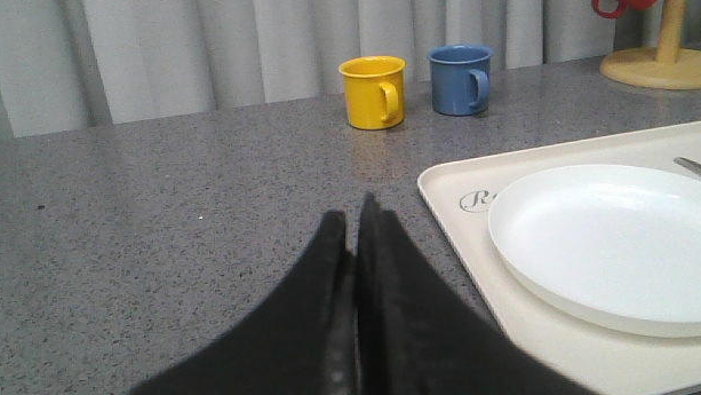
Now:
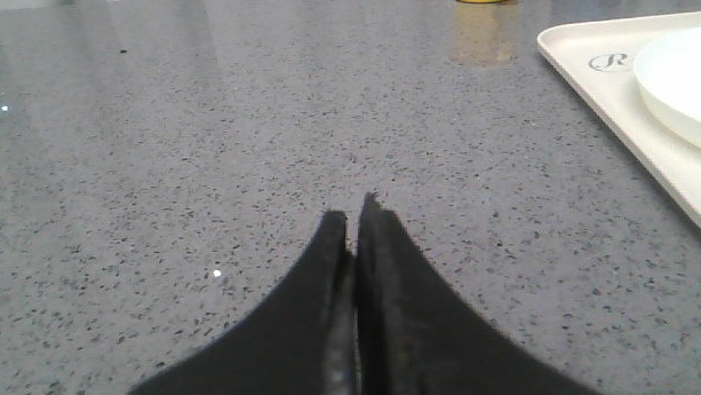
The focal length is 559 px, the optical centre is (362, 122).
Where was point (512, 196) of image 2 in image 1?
hidden
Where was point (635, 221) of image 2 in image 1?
hidden
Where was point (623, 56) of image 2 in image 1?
[486, 194]
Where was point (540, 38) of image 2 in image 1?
[420, 180]
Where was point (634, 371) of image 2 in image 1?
out of view
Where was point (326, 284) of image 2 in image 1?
on the gripper
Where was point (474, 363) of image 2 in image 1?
on the gripper
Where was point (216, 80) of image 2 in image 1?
[136, 240]
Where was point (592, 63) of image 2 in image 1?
[462, 203]
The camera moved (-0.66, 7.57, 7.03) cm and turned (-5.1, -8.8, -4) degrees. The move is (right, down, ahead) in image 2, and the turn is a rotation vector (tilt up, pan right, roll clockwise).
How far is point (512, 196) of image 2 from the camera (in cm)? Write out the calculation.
Match in image 1: hidden, so can't triangulate
Depth by eye ≈ 25.7 cm
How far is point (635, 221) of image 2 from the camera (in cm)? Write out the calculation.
Match in image 1: hidden, so can't triangulate
Depth by eye ≈ 23.3 cm
